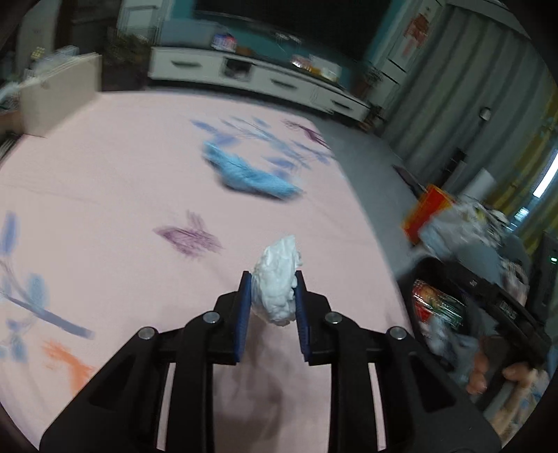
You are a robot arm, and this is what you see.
**Question:** So how far away from us is the blue cloth at (249,173) in this picture? Give it in inches.
**Answer:** ~10in.

**Question:** Now determine: the pink table at (104,195) or the crumpled white tissue at (277,282), which is farther from the camera?
**Answer:** The pink table.

**Question:** camera to pixel (153,308) distance pls
Give it in inches.
**Answer:** ~6in.

**Question:** Does pixel (183,75) lie farther from the camera than pixel (293,205)?
**Answer:** Yes.

**Question:** Compute the norm of the vector from pixel (153,308) to the pink table at (104,195). Give it in inches.
**Answer:** ~6in.

**Question:** What is the distance between the camera and pixel (357,309)? Give it in inches.
**Answer:** ~8in.

